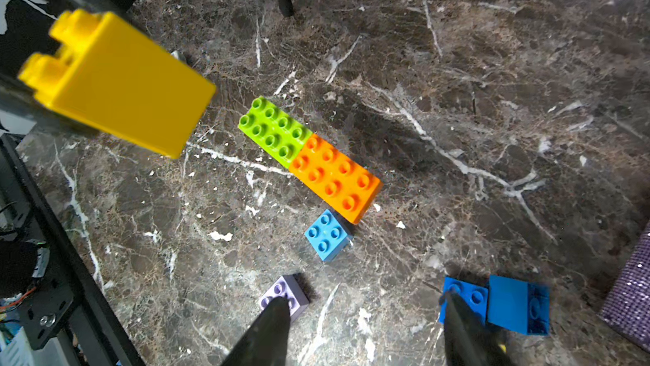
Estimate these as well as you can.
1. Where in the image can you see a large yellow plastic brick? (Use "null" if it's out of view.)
(117, 83)
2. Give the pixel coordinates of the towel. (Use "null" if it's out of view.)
null
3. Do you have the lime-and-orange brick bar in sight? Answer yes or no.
Yes
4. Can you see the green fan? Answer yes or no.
No
